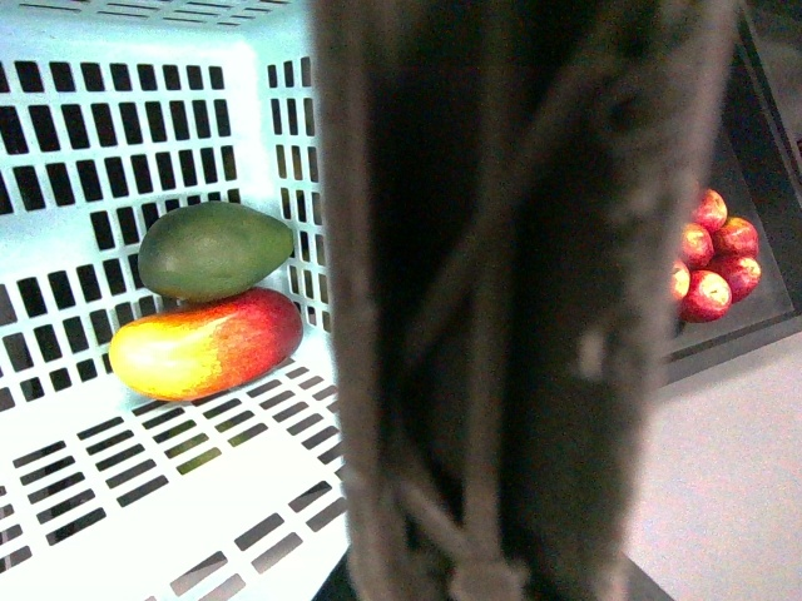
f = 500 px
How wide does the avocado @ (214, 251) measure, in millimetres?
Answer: Best guess: 57 millimetres.
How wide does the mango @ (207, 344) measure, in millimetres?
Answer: Best guess: 52 millimetres.
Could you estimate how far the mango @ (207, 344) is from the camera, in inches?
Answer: It's 11.2 inches away.
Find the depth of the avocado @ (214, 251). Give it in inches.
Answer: I'd estimate 10.9 inches.
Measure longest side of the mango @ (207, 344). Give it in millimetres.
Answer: Around 110 millimetres, longest side.
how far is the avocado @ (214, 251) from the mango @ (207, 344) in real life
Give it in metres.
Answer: Roughly 0.054 metres.
